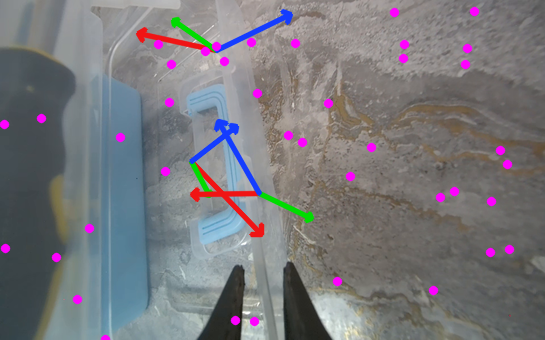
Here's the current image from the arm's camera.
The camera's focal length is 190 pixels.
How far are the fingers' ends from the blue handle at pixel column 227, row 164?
92 millimeters

